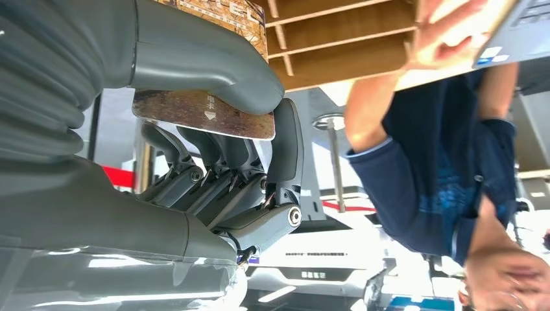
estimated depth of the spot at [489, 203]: 57 centimeters.
